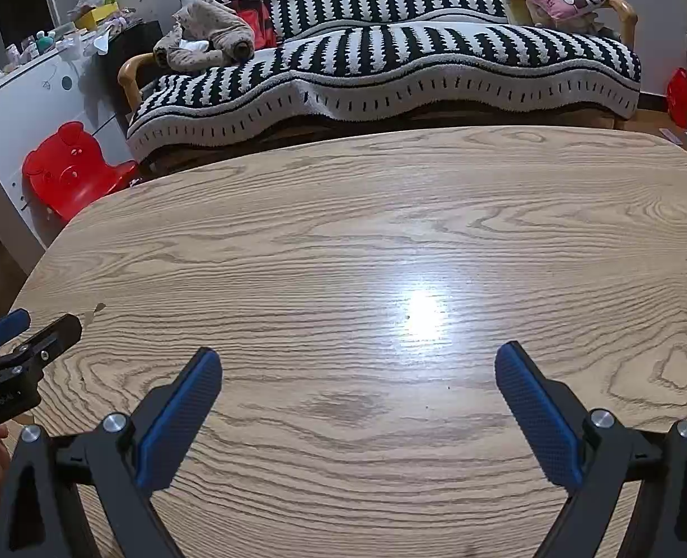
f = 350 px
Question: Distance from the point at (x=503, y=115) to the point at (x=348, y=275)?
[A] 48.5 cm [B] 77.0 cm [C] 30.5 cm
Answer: [B]

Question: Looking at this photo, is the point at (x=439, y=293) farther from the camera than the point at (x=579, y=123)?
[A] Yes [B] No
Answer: [B]

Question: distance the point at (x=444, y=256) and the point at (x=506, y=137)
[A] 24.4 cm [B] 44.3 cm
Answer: [A]

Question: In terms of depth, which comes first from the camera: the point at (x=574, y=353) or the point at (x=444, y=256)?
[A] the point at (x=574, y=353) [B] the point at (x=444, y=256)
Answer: [A]

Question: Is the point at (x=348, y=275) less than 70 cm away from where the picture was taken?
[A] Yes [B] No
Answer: [A]

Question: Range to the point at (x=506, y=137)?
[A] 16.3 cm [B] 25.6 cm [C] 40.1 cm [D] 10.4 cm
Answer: [C]

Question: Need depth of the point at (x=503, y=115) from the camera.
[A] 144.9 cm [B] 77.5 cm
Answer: [B]

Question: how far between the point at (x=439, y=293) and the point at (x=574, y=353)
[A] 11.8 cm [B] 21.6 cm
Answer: [A]

